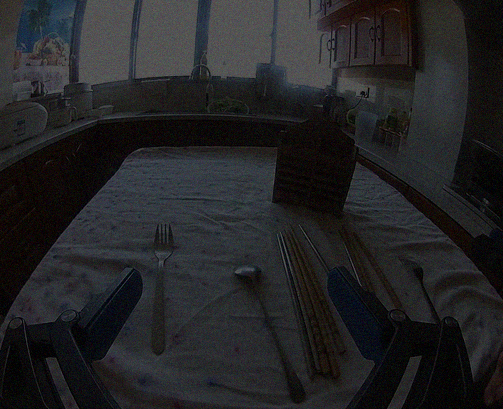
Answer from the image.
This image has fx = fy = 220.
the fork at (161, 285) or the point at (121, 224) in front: the fork at (161, 285)
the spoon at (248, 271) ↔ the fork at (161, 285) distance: 10.4 centimetres
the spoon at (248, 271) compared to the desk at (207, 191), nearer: the spoon
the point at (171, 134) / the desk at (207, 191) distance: 102.9 centimetres
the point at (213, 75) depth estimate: 170.8 centimetres
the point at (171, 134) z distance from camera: 130.5 centimetres
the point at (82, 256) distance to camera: 23.6 centimetres
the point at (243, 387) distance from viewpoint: 14.0 centimetres
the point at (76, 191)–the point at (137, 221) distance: 107.2 centimetres
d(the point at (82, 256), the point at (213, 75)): 190.1 centimetres
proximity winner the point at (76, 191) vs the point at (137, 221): the point at (137, 221)
